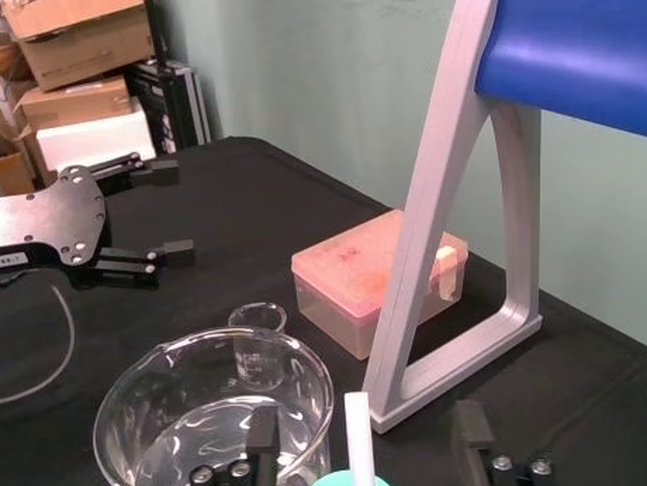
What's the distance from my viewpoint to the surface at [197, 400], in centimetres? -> ~28.1cm
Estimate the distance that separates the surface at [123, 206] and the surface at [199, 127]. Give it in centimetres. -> ~111.8cm
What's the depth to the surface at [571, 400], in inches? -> ~14.4in
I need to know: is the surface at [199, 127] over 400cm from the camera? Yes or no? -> No
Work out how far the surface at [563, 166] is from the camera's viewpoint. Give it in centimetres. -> ~73.0cm
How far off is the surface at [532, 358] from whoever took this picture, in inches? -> ~15.8in
